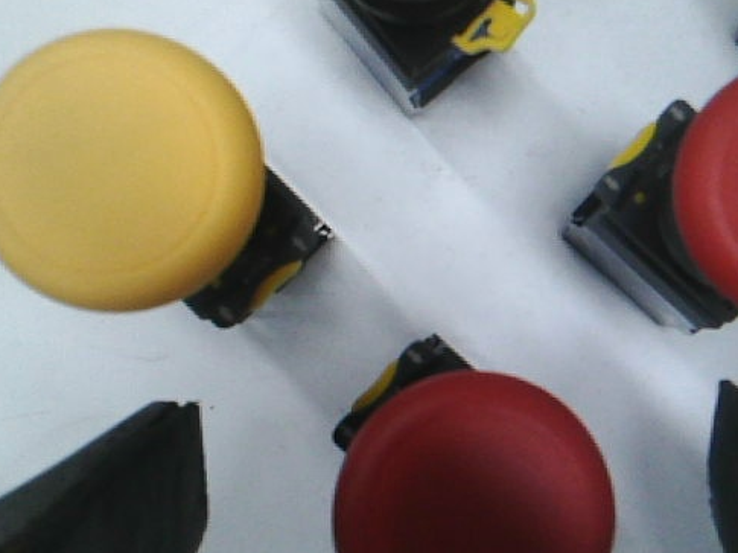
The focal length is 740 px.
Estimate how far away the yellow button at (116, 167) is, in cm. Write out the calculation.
Physical size ≈ 3.7 cm
Endpoints: (116, 31), (116, 310)
Size in the image = 310 − 31 = 279 px
Depth = focal length × physical size ÷ size in the image = 740 × 3.7 ÷ 279 = 9.8 cm
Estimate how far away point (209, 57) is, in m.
0.175
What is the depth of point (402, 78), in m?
0.150
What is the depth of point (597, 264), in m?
0.172
